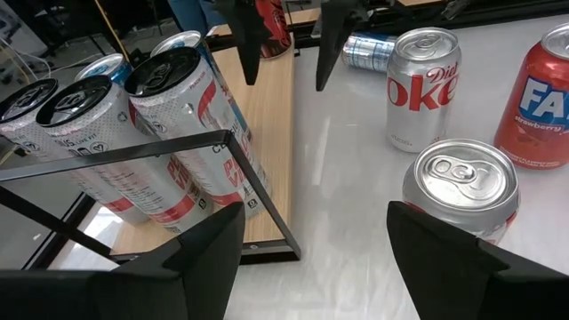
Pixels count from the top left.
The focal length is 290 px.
Q: From fingertips to the blue can seen at [111, 66], what's the distance? Answer in inches. Round it.
A: About 11 in
Q: what's the side-to-side gap from the fingers to the silver Diet Coke can seen at [85, 116]
Answer in inches. Round it.
A: 5 in left
Q: Hey, is the logo seen at [544, 103] within 6 in of your fingertips right now? Reply YES or NO.
A: NO
Q: How much reach is still needed along the approach axis to get level with the silver Diet Coke can seen at [85, 116]? Answer in inches. Round it.
A: About 3 in
